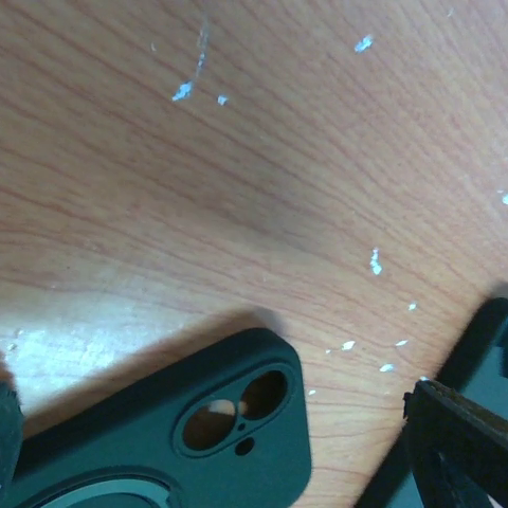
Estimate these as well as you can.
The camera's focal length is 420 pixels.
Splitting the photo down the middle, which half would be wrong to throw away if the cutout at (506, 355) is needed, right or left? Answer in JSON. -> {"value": "right"}
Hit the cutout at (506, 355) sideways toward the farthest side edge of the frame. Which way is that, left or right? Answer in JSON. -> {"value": "left"}
